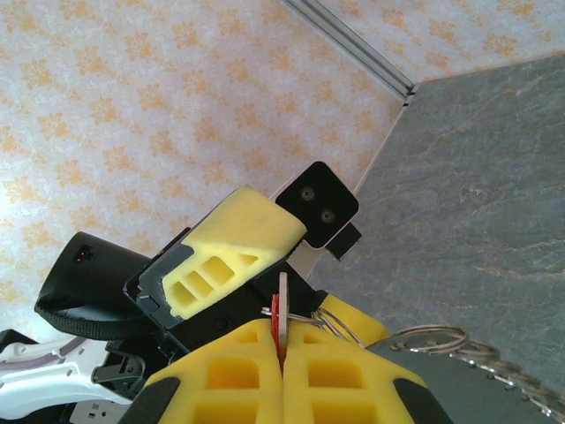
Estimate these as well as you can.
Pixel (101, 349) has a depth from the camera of 295 millimetres.
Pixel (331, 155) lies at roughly 825 millimetres from the camera.
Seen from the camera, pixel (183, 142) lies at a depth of 727 millimetres.
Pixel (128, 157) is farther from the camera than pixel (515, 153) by 246 millimetres.
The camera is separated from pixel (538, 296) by 352 millimetres.
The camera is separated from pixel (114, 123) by 683 millimetres.
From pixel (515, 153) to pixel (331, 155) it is 420 millimetres.
